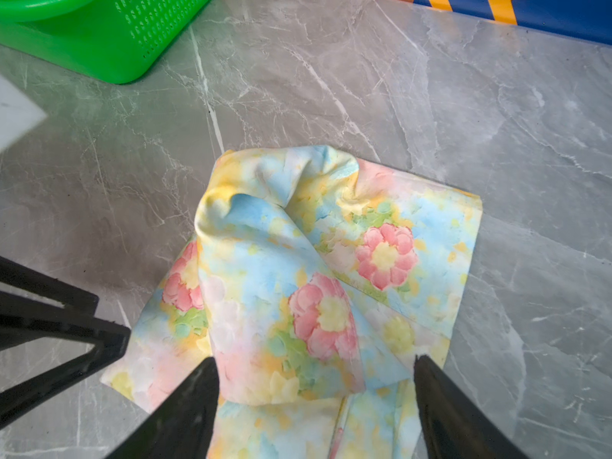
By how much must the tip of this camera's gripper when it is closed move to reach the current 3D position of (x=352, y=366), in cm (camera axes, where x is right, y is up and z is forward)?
(2.2, -2.5, 5.3)

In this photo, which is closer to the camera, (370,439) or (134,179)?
(370,439)

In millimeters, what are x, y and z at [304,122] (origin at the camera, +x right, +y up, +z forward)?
(-1, 103, 264)

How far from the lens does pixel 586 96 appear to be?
0.250 metres

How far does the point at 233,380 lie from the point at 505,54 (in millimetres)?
399

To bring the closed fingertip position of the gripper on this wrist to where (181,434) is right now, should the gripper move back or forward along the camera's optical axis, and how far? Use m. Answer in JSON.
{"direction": "back", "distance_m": 0.022}

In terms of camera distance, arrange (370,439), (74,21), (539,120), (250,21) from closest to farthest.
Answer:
(370,439)
(74,21)
(539,120)
(250,21)

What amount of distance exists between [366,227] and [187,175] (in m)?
0.174

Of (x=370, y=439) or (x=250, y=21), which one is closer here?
(x=370, y=439)

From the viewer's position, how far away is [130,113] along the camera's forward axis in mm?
285

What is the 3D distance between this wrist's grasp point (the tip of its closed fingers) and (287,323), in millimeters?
55

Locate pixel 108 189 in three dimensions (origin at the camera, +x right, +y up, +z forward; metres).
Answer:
(-0.186, 0.035, 0.251)

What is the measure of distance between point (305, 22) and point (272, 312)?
0.335 meters

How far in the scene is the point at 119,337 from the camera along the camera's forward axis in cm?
15.3

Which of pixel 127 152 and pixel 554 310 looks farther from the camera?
pixel 127 152

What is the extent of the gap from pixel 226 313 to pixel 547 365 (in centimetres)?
21.9

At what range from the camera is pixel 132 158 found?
262mm

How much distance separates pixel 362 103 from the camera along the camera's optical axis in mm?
268

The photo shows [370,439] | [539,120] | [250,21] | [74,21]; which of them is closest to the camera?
[370,439]

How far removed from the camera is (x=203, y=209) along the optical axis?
0.157 metres

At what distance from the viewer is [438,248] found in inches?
8.12

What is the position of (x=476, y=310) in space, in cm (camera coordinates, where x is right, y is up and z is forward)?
(12.8, -5.6, 18.9)

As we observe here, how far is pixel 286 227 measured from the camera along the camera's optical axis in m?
0.167

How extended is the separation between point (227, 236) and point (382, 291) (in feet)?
0.400

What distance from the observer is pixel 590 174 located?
0.220 m

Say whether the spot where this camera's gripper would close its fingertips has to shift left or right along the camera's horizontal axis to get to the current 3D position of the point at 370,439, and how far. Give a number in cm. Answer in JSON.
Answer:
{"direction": "right", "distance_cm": 3.7}

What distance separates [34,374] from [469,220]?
35.0 centimetres
